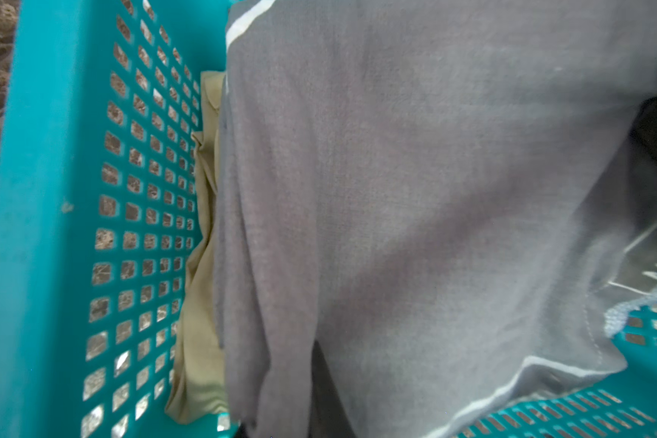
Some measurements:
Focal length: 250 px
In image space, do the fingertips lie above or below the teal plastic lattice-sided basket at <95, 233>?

below

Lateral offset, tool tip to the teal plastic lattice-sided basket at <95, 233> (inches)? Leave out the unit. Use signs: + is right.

-2.5

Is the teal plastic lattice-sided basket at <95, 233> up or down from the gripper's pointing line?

up

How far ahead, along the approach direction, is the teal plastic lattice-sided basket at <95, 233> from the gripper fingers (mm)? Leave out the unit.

6

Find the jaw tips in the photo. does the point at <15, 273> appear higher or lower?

higher

